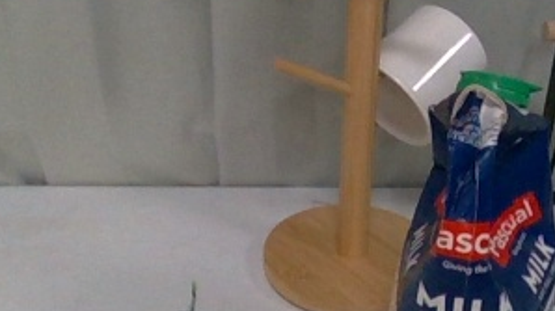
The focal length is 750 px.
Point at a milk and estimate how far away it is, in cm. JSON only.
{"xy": [470, 291], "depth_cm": 29.9}
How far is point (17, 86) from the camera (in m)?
0.553
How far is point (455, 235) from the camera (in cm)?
29.1
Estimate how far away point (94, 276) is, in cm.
52.4
